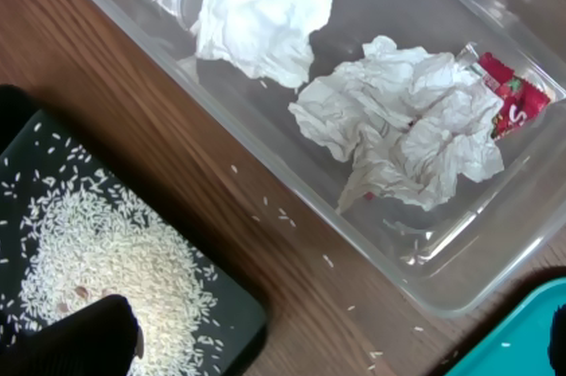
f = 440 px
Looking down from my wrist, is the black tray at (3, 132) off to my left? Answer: yes
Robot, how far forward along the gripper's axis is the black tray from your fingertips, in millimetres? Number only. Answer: 244
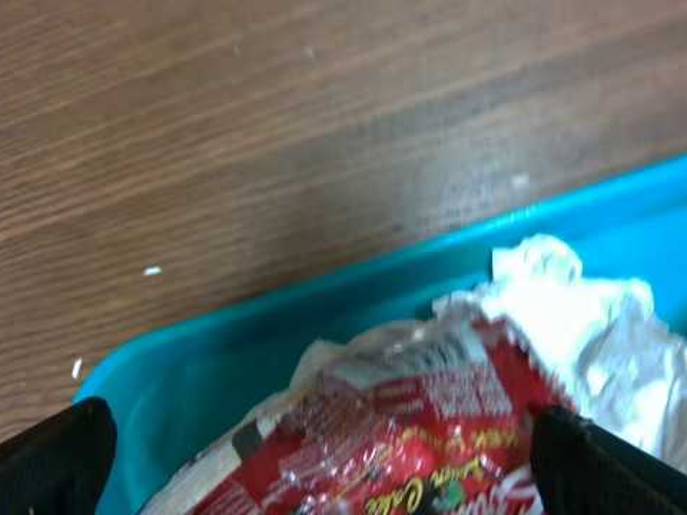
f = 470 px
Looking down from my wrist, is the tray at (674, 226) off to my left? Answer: no
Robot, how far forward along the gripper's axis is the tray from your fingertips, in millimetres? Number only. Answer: 62
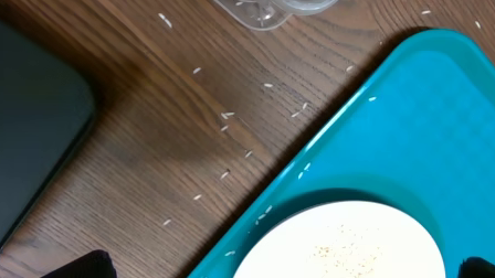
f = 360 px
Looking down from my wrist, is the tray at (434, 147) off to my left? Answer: no
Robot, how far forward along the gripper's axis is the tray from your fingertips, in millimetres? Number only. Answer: 194
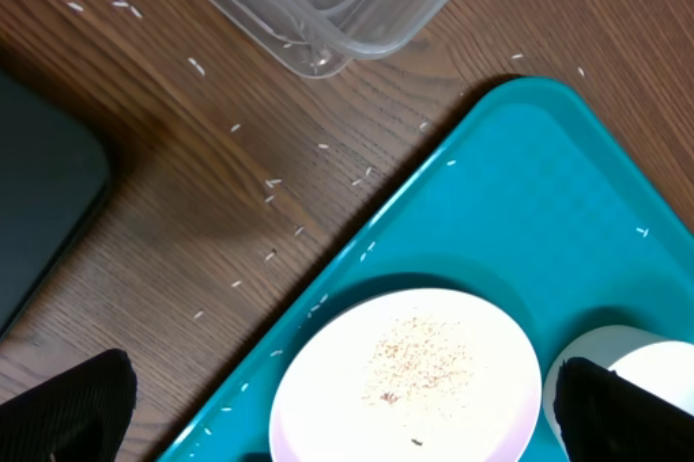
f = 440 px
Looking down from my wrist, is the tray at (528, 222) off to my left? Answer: no
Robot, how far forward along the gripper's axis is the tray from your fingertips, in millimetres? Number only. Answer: 195
